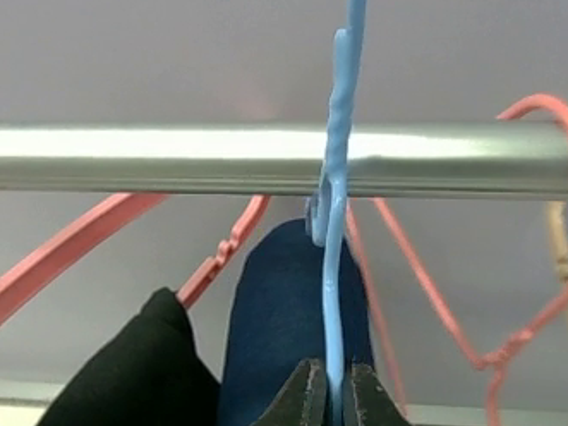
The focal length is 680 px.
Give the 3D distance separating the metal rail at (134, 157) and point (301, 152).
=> ~4.8 cm
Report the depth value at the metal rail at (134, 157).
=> ~19.7 cm
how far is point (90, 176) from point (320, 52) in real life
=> ~21.7 cm
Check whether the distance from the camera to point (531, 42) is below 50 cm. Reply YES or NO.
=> YES
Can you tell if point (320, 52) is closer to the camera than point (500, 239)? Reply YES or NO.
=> YES
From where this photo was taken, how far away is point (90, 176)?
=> ~20.2 cm
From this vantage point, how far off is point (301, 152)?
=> ~18.7 cm
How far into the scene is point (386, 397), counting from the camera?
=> ~11.2 cm
